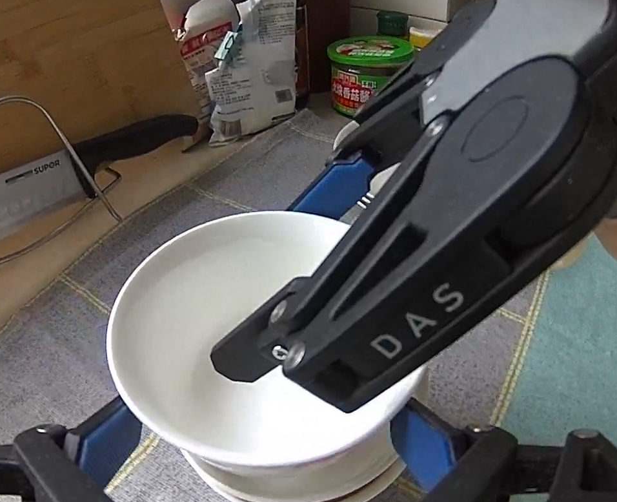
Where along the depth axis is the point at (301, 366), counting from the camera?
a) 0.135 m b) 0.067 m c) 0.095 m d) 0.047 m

c)

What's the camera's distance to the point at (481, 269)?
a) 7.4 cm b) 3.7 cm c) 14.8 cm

a)

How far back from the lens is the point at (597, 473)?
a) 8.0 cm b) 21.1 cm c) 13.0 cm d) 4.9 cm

a)

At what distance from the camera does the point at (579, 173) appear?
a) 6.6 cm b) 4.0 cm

a)

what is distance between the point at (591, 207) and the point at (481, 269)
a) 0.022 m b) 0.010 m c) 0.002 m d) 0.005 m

a)

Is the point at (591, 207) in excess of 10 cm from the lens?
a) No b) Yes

a)

